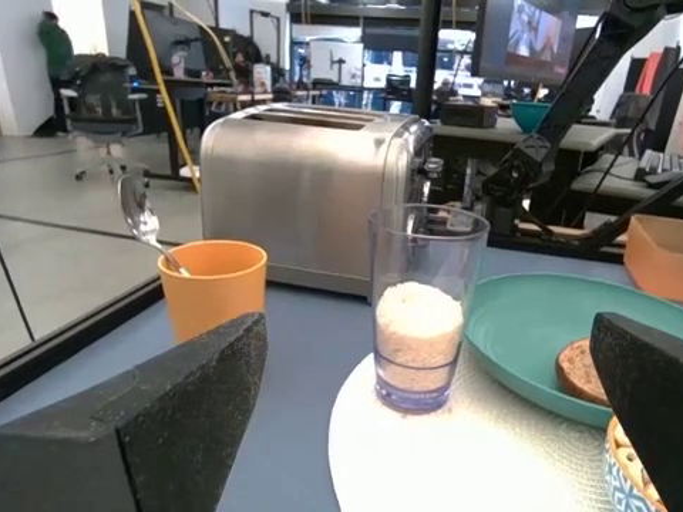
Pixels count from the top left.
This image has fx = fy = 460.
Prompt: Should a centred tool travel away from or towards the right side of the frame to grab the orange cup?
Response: Away from

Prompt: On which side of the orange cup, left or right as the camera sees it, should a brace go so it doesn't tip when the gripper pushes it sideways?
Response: Left

